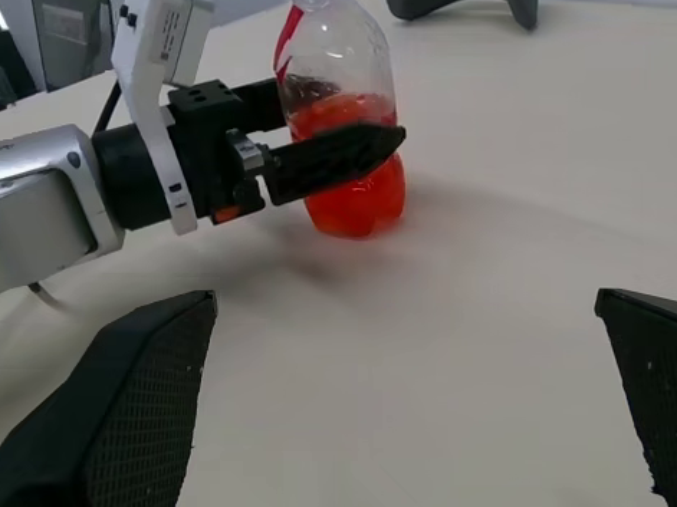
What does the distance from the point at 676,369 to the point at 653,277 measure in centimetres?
21.5

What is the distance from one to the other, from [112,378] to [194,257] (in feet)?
0.93

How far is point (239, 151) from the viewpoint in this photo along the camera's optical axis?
0.26 metres

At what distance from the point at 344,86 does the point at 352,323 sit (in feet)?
0.39

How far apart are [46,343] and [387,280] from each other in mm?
180

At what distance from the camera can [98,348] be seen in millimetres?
74

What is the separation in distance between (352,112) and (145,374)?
0.24 m

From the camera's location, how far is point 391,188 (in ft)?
1.07

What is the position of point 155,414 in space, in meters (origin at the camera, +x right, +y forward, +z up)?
(-0.024, 0.075, -0.021)

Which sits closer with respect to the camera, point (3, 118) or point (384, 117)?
point (384, 117)

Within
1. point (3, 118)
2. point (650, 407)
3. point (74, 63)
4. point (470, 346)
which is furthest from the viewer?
point (74, 63)

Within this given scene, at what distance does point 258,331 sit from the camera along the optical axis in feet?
0.93

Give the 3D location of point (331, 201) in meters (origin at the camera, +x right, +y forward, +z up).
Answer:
(-0.004, 0.323, 0.029)

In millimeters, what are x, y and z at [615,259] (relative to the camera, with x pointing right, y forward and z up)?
(138, 284, -3)

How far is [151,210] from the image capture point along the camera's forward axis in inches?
10.76

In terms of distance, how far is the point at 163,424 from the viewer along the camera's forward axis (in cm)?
7.8

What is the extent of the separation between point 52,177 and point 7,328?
0.392 feet

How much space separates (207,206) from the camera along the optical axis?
0.28 metres

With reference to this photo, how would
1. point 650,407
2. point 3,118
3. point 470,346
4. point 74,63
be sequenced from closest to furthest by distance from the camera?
point 650,407 < point 470,346 < point 3,118 < point 74,63

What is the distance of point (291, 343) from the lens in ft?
0.89

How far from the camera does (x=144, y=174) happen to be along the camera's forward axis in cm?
26.4

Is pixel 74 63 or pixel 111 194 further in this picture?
pixel 74 63

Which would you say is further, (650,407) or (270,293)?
(270,293)
